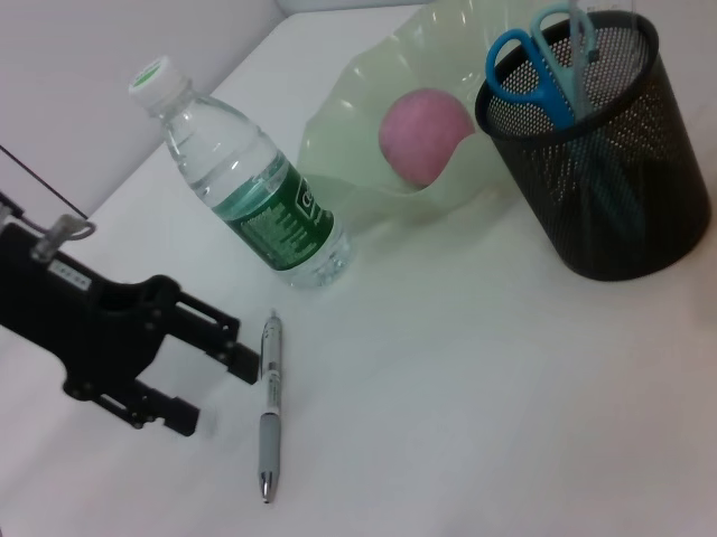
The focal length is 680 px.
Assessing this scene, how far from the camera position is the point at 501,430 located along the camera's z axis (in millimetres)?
326

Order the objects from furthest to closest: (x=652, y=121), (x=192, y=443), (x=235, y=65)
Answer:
(x=235, y=65), (x=192, y=443), (x=652, y=121)

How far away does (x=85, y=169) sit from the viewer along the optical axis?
2.739 feet

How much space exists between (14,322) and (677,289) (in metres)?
0.328

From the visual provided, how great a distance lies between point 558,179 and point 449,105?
16.3 centimetres

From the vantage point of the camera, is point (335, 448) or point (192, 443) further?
point (192, 443)

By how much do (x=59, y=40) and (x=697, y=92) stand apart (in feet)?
2.237

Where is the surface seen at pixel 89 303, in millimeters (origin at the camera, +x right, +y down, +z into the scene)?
(-143, 17, 353)

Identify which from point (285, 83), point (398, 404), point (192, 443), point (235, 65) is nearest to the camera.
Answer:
point (398, 404)

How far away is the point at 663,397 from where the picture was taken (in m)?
0.293

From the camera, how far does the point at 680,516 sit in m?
0.259

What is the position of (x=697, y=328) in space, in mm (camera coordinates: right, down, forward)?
(147, 26, 305)

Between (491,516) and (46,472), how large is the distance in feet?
1.232

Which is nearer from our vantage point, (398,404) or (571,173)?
(571,173)

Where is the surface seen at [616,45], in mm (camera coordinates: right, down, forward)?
(115, -104, 315)

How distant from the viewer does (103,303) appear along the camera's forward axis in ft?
1.195

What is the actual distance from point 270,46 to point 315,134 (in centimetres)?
40.6

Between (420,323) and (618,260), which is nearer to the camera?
(618,260)

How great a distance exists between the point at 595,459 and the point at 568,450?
1.3cm

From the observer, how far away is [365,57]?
54.3 centimetres

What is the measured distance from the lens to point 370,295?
0.445 m

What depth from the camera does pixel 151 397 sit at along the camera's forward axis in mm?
407

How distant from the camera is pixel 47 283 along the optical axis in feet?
1.131
